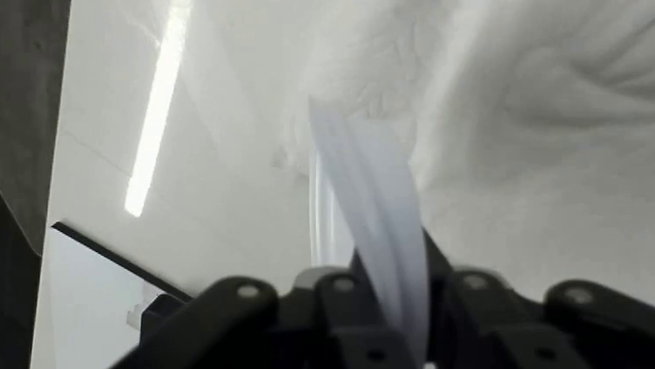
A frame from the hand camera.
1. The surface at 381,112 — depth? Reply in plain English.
The camera sees the surface at 381,112 at a depth of 9.3 in.
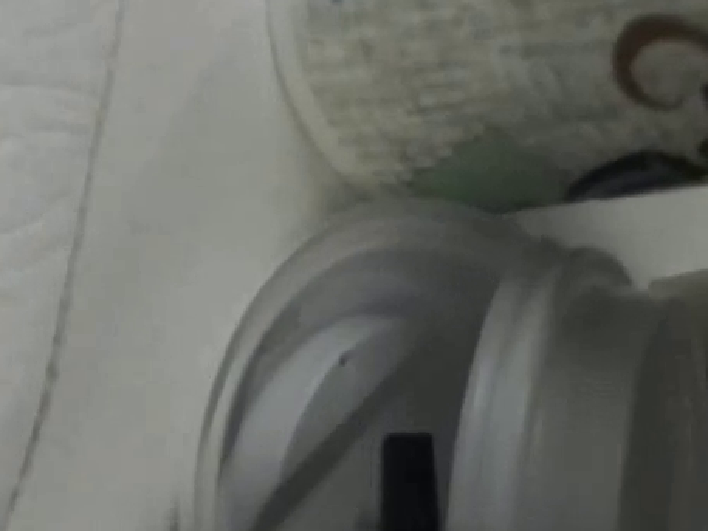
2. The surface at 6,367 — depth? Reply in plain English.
The camera sees the surface at 6,367 at a depth of 5.5 in.
